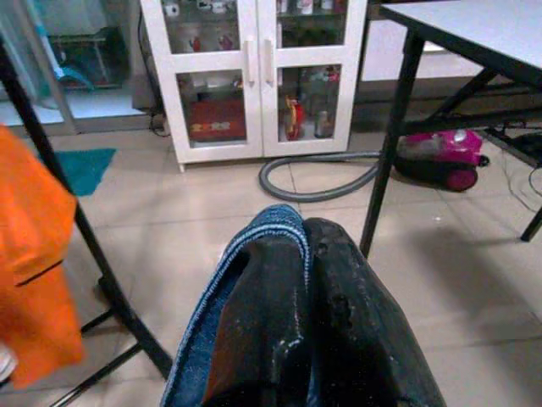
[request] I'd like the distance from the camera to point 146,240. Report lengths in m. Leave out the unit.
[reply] 1.073
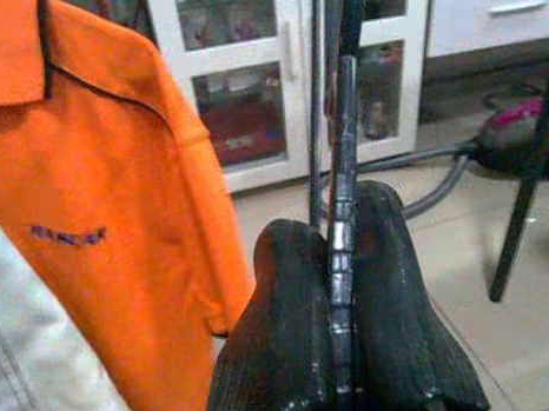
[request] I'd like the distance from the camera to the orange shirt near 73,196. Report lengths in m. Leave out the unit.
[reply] 0.352
